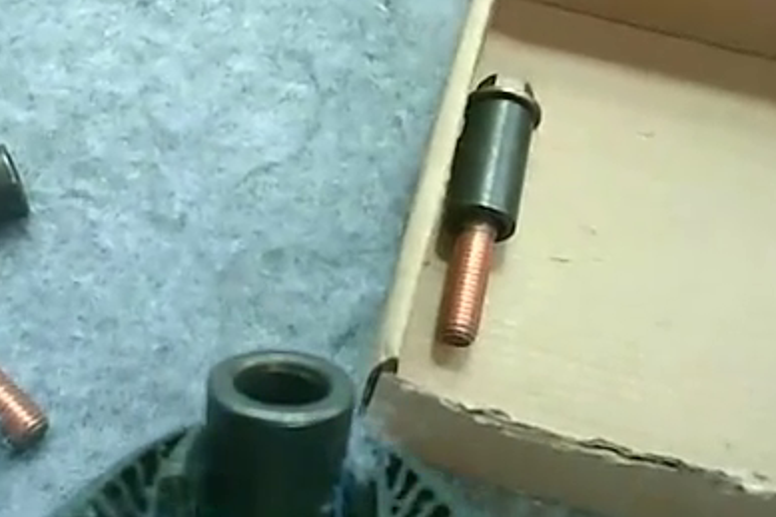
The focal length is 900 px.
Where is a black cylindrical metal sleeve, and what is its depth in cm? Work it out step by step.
Position in the image: (268, 456)
Edges: (197, 492), (334, 509)
Size in pixels = √((334 − 197)² + (509 − 492)²) = 138 px
True size ≈ 1.8 cm
Depth = focal length × true size ÷ size in pixels = 900 × 1.8 ÷ 138 = 11.7 cm
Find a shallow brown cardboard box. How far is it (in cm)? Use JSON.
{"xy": [703, 356], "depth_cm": 22.4}
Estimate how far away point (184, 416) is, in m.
0.209
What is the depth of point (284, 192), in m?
0.238
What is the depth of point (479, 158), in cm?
22.5
